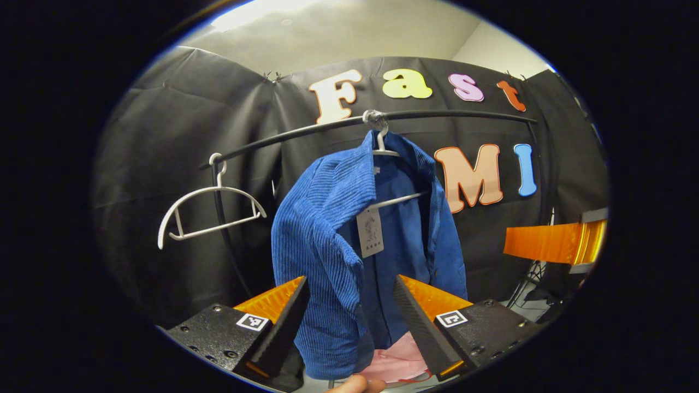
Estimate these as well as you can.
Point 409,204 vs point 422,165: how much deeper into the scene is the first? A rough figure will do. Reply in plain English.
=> About 5 centimeters further away.
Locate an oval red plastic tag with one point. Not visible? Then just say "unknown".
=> unknown
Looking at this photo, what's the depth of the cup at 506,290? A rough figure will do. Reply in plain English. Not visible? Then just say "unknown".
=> unknown
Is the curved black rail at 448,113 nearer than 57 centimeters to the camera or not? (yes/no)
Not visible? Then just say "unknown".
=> yes
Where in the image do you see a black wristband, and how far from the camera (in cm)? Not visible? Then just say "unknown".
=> unknown
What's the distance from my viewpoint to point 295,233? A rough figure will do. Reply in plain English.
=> I'd say 17 centimeters.
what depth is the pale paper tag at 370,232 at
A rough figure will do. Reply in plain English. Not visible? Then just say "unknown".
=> Its depth is about 27 centimeters.
